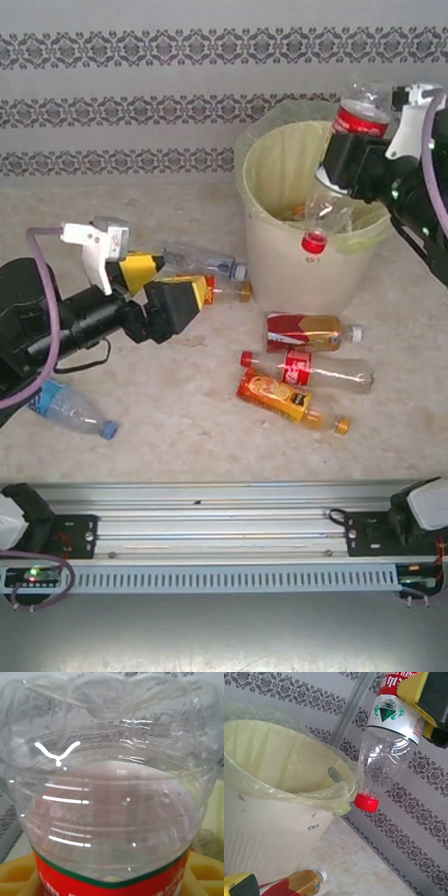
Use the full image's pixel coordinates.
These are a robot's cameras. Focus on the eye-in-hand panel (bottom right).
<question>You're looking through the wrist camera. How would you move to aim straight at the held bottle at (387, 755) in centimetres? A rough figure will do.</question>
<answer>Jog 3 cm right and 1 cm up.</answer>
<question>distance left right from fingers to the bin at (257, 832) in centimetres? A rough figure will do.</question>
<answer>It's 18 cm left.</answer>
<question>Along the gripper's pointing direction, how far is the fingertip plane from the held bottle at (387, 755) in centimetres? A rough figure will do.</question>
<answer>The held bottle at (387, 755) is 20 cm ahead.</answer>
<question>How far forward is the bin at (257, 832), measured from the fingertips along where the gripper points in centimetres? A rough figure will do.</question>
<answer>Looks like 23 cm.</answer>
